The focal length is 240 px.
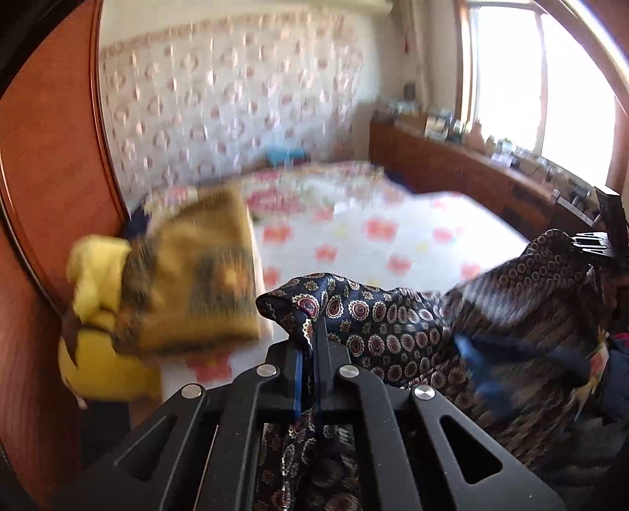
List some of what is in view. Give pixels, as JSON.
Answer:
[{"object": "patterned garment", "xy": [413, 322]}]

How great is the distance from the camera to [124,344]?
203 millimetres

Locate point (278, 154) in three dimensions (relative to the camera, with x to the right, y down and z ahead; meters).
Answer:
(-0.245, -0.909, 1.856)

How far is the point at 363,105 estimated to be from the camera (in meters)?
1.854

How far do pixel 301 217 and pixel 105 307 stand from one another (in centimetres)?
43.7

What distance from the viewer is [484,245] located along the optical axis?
36.2 centimetres

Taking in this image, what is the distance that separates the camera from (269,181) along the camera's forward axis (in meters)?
1.283

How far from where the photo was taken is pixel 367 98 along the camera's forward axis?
1815 mm

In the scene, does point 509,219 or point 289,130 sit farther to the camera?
point 289,130

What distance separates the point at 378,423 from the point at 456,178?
1722 millimetres

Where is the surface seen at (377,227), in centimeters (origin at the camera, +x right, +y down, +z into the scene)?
(12.0, -6.4, 40.4)

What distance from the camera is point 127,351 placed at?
0.676ft

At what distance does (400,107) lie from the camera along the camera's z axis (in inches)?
63.82

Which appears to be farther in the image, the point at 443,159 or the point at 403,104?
the point at 403,104

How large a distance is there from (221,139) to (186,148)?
0.301 meters

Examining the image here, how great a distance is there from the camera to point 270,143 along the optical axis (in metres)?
1.869

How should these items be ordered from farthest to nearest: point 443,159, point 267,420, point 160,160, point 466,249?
point 160,160 > point 443,159 > point 466,249 > point 267,420

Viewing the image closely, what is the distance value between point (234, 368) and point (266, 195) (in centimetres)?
103.4
